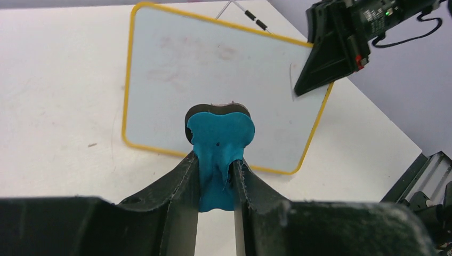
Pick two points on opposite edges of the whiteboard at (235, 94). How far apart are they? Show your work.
Physical span ≈ 29.2 cm
Endpoints: (127, 72), (320, 112)
Apparent span = √((320 − 127)² + (112 − 72)²) = 197 px
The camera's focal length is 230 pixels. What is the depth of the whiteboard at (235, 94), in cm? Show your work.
Depth = focal length × physical span / apparent span = 230 × 29.2 / 197 = 34.1 cm
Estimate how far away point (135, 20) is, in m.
0.289
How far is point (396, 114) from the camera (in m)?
0.683
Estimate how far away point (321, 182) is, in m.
0.452
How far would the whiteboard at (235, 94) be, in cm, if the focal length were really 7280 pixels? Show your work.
Depth = focal length × physical span / apparent span = 7280 × 29.2 / 197 = 1079.1 cm
